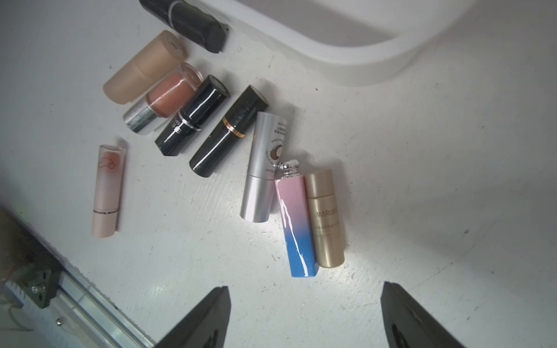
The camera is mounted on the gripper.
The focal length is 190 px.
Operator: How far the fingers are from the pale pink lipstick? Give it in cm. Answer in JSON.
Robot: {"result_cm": 21.8}
